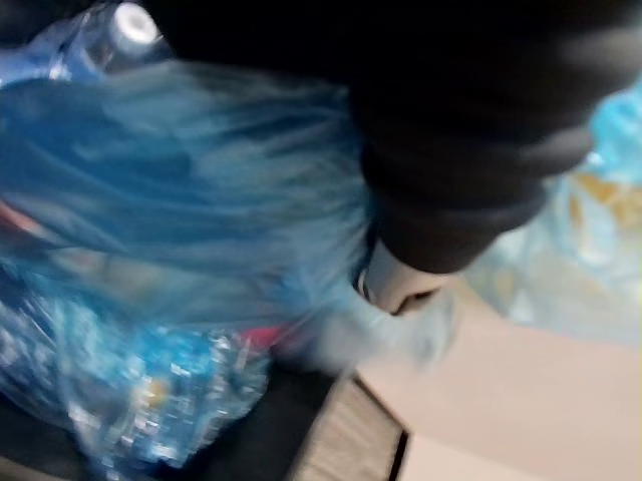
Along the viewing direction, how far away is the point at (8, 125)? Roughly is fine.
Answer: 4 inches.
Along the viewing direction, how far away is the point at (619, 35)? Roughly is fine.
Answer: 4 inches.
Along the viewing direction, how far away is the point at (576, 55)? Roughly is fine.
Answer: 4 inches.
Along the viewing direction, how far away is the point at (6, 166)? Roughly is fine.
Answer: 4 inches.
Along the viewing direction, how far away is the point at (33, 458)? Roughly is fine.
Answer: 6 inches.
